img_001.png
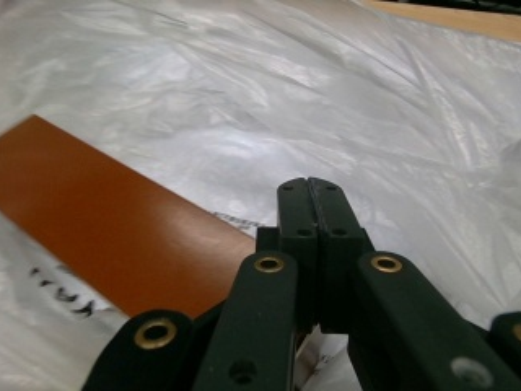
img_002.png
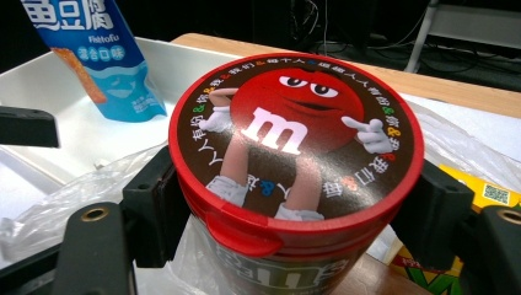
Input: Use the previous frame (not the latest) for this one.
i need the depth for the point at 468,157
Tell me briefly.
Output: About 21.7 centimeters.
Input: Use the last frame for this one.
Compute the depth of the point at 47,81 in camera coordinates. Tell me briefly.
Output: Close to 38.0 centimeters.
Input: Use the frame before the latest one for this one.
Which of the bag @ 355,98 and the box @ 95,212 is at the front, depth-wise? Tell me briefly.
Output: The box.
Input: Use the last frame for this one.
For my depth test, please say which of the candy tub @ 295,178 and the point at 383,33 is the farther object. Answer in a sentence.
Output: I'd go with the point at 383,33.
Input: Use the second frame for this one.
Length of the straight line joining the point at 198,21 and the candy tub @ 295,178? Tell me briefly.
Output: Looks like 154.9 centimeters.
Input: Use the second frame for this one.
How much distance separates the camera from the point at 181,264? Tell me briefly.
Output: About 19.5 centimeters.
